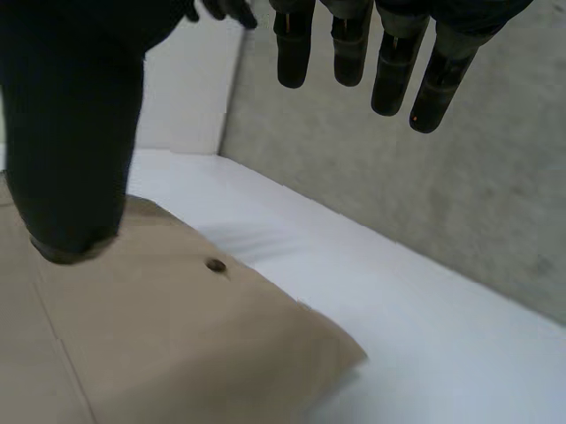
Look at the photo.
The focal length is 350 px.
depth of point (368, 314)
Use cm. 39.8 cm from the camera.
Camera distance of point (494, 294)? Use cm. The depth is 56.8 cm.
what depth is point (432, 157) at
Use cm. Its depth is about 62.5 cm.
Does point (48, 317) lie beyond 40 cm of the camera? No
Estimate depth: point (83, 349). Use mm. I'd estimate 241 mm.
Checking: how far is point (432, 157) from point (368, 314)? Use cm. Best guess: 35.7 cm.
